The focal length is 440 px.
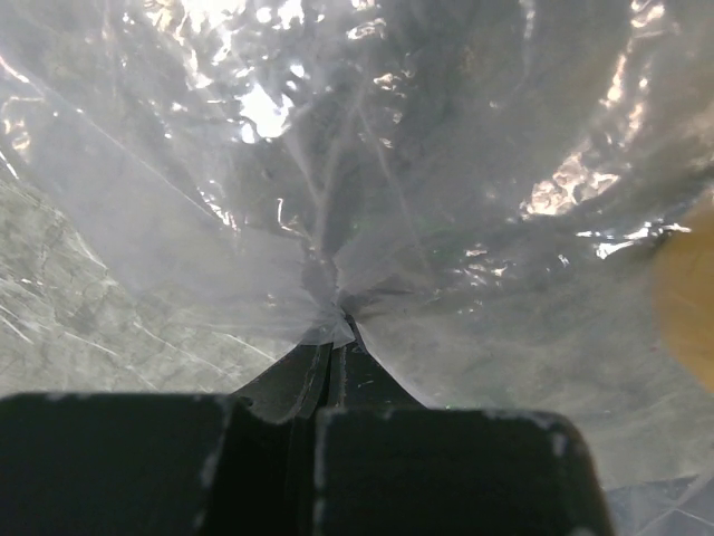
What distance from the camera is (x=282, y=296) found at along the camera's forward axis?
0.15 m

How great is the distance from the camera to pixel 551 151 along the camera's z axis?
4.12 inches

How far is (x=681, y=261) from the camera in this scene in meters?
0.12

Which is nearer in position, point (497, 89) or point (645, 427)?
point (497, 89)

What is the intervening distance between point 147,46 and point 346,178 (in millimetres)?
53

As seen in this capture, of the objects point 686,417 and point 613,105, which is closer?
point 613,105

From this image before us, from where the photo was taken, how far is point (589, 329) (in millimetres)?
147

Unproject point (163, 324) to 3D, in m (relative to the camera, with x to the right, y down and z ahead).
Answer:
(-0.071, 0.020, 0.161)

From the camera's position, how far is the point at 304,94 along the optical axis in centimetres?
10.0

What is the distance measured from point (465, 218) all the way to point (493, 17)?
4.9 centimetres

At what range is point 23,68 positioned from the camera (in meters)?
0.10

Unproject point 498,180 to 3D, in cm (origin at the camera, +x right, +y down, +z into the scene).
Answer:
(3.6, -2.3, 11.1)

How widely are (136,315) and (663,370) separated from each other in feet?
0.64

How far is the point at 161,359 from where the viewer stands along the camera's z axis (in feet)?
0.58

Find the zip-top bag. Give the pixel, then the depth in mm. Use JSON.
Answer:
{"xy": [391, 168], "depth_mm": 111}

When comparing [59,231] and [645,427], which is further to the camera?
[645,427]

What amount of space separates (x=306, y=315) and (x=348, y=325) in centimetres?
2.7

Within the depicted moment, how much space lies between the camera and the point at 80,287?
15.1 cm
